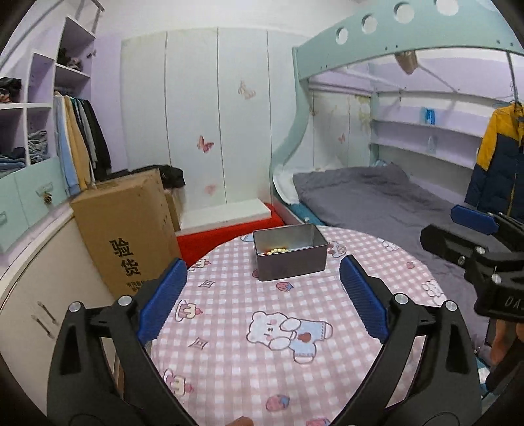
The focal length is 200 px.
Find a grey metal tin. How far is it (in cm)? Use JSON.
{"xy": [289, 254], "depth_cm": 36.6}
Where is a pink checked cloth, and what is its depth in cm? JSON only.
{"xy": [249, 366], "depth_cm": 21.2}
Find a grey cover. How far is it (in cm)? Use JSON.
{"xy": [386, 197], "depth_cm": 117.6}
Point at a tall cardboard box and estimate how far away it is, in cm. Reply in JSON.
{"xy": [125, 229], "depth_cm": 74.3}
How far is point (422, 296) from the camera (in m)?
0.271
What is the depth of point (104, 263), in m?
0.752
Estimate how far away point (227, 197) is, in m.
1.595
